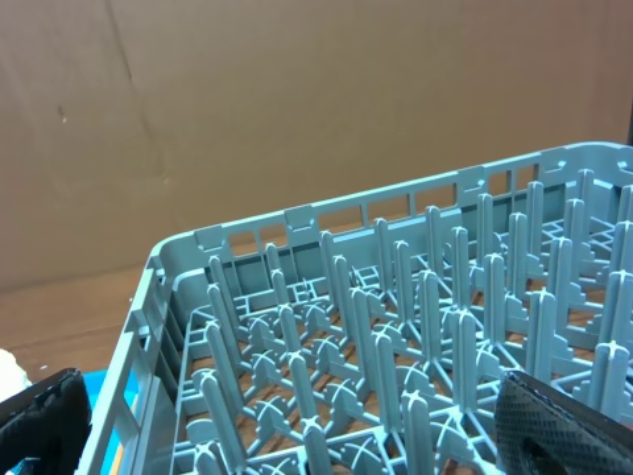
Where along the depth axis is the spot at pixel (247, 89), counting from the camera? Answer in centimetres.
54.0 centimetres or so.
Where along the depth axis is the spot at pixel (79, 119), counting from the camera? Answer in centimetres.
52.9 centimetres or so.
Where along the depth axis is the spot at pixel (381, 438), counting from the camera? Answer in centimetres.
27.5 centimetres or so.
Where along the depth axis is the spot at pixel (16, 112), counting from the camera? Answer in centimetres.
51.6 centimetres or so.
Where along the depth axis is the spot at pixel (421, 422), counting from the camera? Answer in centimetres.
21.7 centimetres or so.
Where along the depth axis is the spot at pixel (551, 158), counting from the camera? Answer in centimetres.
47.3 centimetres or so.
